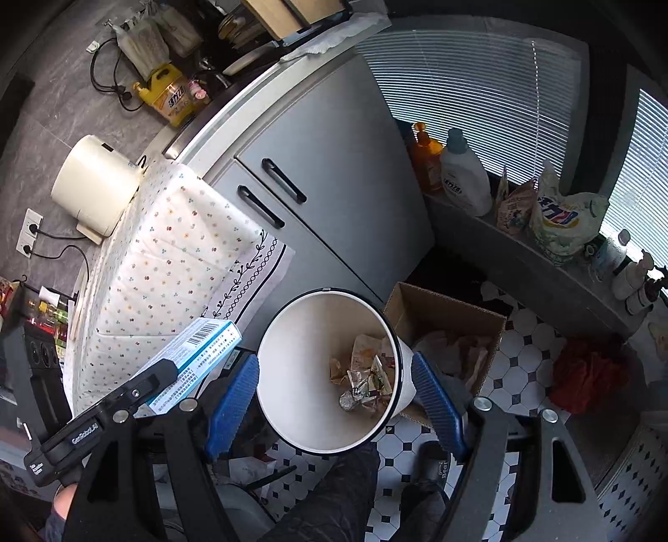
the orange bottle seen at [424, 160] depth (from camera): 620 mm.
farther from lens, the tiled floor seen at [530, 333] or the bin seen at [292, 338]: The tiled floor.
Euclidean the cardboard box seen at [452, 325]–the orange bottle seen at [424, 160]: 460 mm.
